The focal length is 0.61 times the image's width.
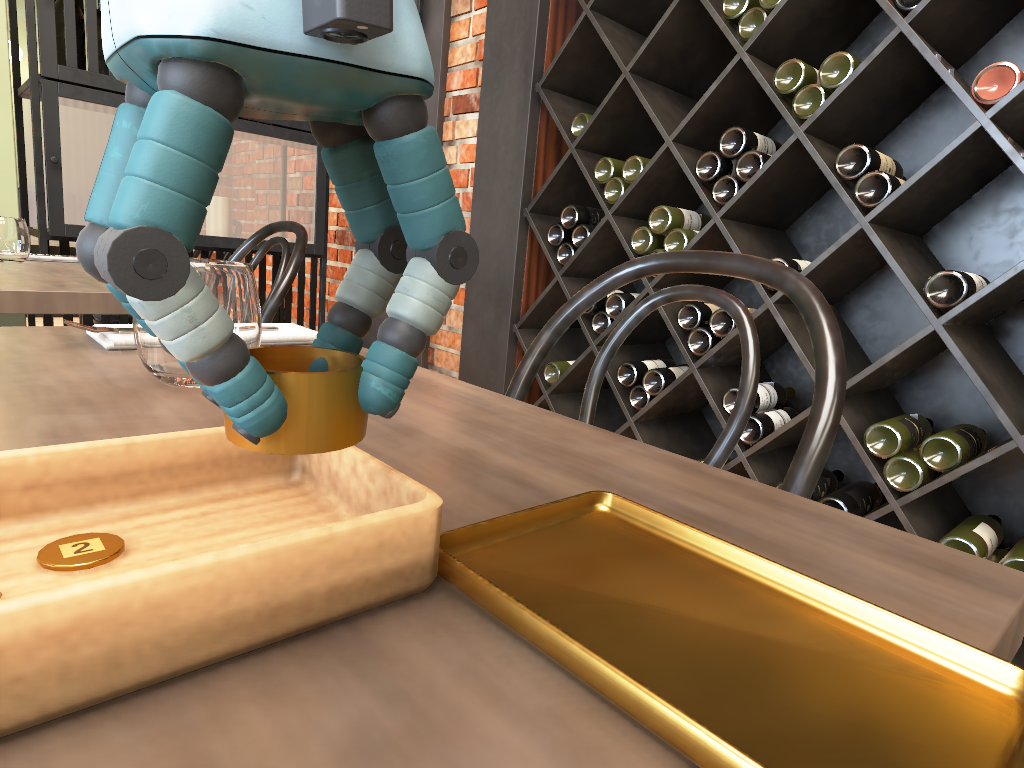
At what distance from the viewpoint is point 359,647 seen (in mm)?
196

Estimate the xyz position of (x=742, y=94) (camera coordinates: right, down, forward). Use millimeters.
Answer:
(565, -709, 1562)

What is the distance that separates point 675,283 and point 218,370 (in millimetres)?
1647

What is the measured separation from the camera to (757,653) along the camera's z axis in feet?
0.681

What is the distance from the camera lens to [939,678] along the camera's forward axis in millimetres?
204

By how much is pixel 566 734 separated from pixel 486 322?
6.555 feet

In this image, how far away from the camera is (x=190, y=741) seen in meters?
0.155

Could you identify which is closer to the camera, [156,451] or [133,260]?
[133,260]

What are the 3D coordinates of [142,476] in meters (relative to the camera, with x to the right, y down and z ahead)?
(-0.152, 0.038, 0.263)

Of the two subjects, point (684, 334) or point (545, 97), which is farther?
point (545, 97)

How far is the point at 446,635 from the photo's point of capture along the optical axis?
207 millimetres

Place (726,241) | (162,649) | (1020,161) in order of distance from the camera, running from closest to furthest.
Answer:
(162,649), (1020,161), (726,241)

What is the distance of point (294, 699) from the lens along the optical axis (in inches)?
6.77

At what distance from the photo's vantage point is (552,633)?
0.195m

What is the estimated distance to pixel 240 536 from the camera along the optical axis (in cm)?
24.7

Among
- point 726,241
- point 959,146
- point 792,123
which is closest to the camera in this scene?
point 959,146

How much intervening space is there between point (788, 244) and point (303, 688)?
5.844 ft

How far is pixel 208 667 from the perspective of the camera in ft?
0.595

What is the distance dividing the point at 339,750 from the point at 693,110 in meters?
1.647

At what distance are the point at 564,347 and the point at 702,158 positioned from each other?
79.1 centimetres

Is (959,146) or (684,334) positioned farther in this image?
(684,334)

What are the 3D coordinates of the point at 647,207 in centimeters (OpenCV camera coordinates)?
(38.2, -49.8, 179.8)

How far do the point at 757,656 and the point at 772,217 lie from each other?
163.1 cm
